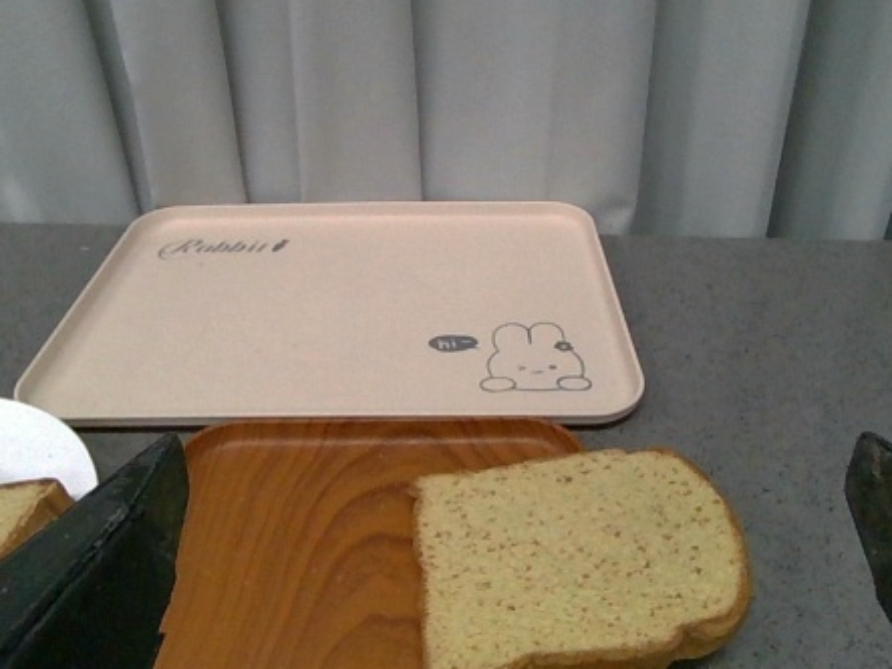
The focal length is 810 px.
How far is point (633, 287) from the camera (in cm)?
59.2
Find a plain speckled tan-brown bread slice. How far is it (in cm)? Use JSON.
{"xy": [574, 569], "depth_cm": 34.5}
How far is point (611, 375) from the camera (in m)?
0.499
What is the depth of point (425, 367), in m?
0.510
